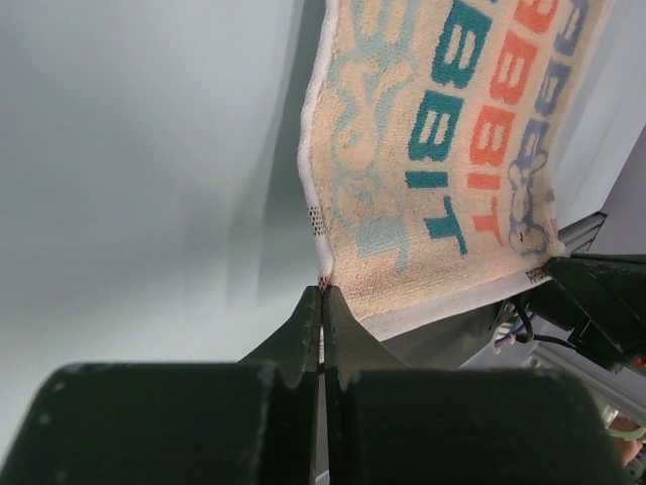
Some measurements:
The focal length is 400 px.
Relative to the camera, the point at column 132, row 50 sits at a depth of 10.1 centimetres.
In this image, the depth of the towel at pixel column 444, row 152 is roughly 20.4 centimetres.
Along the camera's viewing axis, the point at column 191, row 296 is 15.0 centimetres out.
